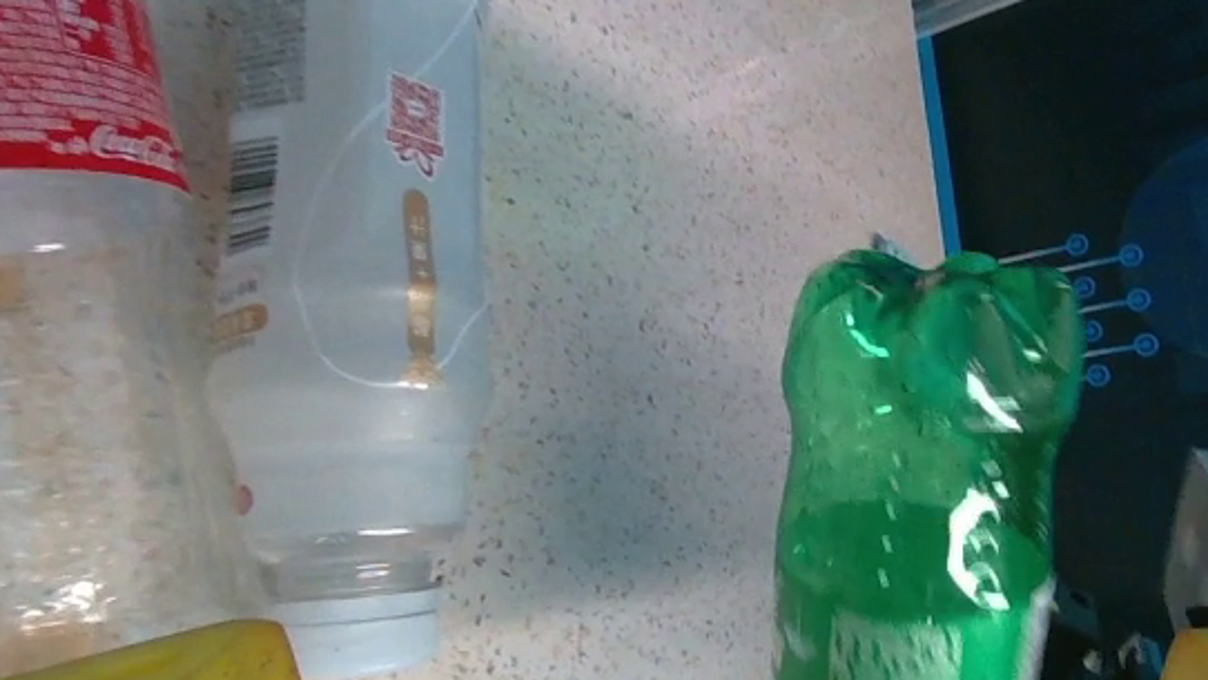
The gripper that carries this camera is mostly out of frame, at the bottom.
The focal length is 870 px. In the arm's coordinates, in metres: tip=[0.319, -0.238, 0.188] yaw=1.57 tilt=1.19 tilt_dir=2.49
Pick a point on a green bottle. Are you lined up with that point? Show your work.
Green bottle: at (928, 380)
Going straight down, the gripper lands at: (58, 668)
Offset right in the image ≈ 0.074 m
Offset up in the image ≈ 0.054 m
Image right, in the arm's axes = (cos(yaw), sin(yaw)) = (cos(1.57), sin(1.57)) = (0.001, 1.000)
Image up, in the arm's axes = (-sin(yaw), cos(yaw)) = (-1.000, 0.001)
Move = offset right × image right + offset up × image up = 0.074 × (0.001, 1.000) + 0.054 × (-1.000, 0.001) = (-0.054, 0.074) m
New position = tip + move = (0.319, -0.238) + (-0.054, 0.074) = (0.265, -0.164) m
Distance to move = √((-0.054)² + 0.074²) = 0.092 m
Lined up (within 0.02 m)? 0.092 ≥ 0.02, so no
